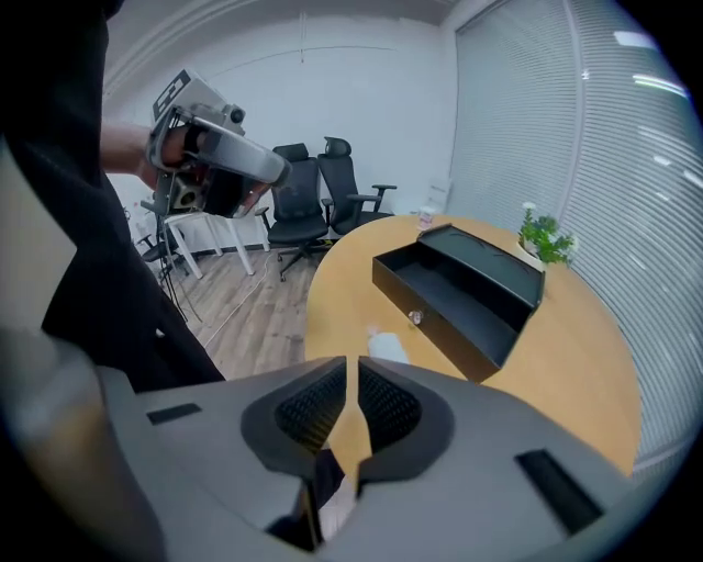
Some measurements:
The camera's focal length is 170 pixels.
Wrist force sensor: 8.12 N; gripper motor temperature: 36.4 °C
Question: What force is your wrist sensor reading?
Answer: My wrist force sensor is reading 8.12 N.

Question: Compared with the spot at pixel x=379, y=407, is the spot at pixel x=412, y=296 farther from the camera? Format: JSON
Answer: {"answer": true}

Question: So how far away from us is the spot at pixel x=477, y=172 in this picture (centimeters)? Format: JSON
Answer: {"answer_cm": 94.3}

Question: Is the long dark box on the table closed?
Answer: No, it's open.

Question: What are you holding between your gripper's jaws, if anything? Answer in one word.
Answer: Nothing

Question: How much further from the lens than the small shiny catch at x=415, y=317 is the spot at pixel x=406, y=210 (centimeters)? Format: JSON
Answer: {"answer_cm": 148.7}

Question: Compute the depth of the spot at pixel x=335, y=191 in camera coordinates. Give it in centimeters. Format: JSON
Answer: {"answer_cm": 122.3}

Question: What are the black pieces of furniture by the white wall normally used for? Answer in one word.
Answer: Sitting

